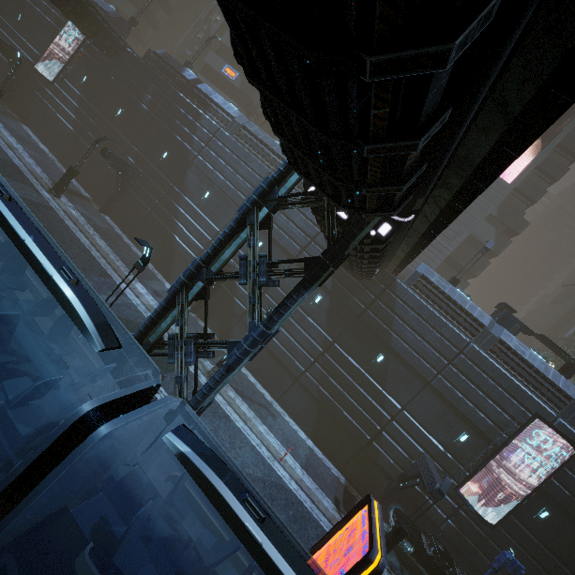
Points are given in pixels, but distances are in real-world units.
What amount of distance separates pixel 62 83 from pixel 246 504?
3879cm

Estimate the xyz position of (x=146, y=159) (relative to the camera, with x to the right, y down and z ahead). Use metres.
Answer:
(-11.94, -10.84, 25.43)

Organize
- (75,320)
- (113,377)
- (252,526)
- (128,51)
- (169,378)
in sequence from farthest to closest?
1. (128,51)
2. (169,378)
3. (113,377)
4. (75,320)
5. (252,526)

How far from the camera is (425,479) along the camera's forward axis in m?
16.4

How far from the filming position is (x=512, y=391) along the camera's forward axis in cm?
1786

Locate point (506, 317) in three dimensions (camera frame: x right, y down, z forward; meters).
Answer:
(15.14, 2.07, 20.61)

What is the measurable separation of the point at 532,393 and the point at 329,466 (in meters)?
13.1

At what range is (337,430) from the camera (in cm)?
2027

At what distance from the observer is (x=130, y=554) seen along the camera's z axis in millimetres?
4632

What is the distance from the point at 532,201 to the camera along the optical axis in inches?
1219

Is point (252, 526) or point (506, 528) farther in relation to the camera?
point (506, 528)

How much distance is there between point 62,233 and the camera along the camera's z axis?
59.8 ft

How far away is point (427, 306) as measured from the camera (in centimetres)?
1932

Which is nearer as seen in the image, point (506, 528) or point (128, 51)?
point (506, 528)

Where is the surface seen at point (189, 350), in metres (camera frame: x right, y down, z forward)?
(-2.70, 1.72, 8.28)

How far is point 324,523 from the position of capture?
1464 centimetres

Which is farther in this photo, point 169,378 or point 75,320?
point 169,378

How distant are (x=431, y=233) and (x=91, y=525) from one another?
1068cm

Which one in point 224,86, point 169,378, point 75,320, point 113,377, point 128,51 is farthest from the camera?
point 224,86

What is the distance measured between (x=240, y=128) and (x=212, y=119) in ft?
9.01

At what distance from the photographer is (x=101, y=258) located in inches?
761

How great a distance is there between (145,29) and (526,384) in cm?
6238

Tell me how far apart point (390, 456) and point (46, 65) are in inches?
1779
